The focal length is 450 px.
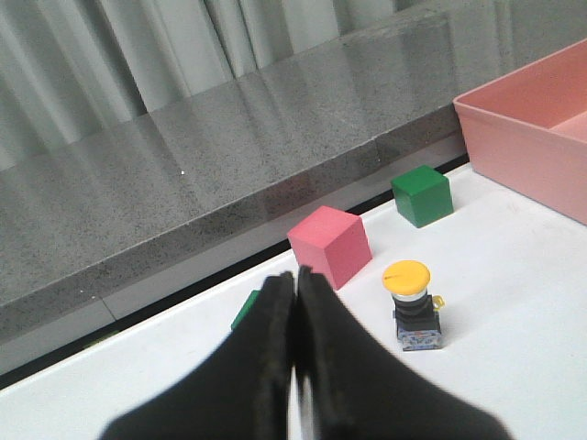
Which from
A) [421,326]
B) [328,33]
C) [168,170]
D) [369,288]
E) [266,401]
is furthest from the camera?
[328,33]

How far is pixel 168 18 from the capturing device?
1.00 m

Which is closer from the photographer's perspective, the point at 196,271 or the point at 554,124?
the point at 196,271

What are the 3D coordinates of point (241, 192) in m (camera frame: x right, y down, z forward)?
(-0.062, -0.008, 0.530)

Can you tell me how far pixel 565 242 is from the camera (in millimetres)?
437

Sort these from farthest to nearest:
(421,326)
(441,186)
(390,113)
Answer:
(390,113) > (441,186) > (421,326)

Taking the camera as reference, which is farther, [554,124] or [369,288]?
[554,124]

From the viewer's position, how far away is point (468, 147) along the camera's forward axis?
0.57m

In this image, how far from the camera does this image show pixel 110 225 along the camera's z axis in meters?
0.57

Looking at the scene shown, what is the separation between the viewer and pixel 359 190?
57.4cm

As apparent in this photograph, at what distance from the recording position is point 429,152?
586 mm

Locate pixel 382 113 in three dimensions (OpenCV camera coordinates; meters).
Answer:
(0.118, -0.116, 0.606)

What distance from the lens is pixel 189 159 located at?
687 millimetres

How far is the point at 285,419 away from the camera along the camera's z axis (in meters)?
0.08

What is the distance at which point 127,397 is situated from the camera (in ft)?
1.47

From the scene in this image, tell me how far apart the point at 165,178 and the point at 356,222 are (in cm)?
31.0

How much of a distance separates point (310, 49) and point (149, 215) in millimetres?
703

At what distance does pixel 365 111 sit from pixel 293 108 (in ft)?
0.51

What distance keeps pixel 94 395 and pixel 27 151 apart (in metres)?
0.76

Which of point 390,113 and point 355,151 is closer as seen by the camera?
point 355,151

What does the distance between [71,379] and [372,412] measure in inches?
20.90

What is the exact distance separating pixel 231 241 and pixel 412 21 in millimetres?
740

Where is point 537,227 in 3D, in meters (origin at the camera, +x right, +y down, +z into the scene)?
(0.251, 0.029, 0.466)
